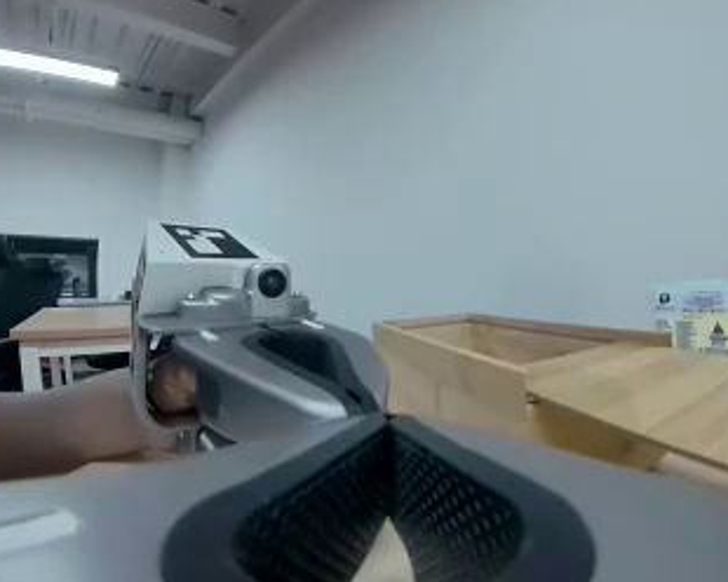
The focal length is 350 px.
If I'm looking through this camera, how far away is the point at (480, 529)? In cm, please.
7 cm.
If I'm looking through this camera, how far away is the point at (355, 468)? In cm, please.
9 cm.
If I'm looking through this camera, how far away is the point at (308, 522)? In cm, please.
8 cm.
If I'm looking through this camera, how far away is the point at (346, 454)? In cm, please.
9 cm.
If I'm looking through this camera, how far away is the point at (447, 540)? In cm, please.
8 cm.
